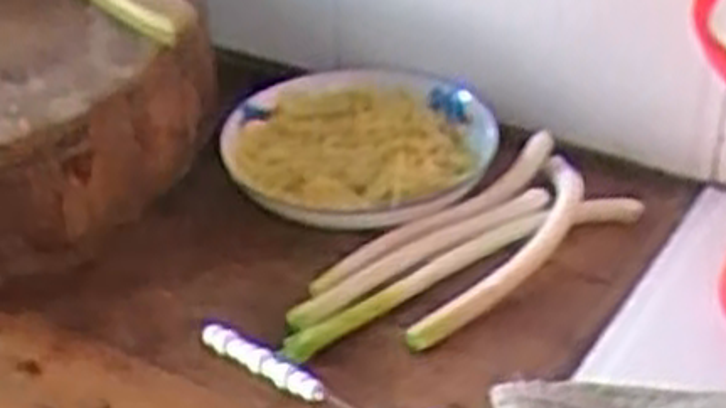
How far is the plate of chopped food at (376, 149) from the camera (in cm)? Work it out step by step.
Edge pixels: (220, 149), (498, 149)
Real size ≈ 19.9 cm
Size in the image = 498 - 220 = 278 px
Focal length ≈ 1250 px
Depth = focal length · real size / size in the image = 1250 · 19.9 / 278 = 89.5 cm
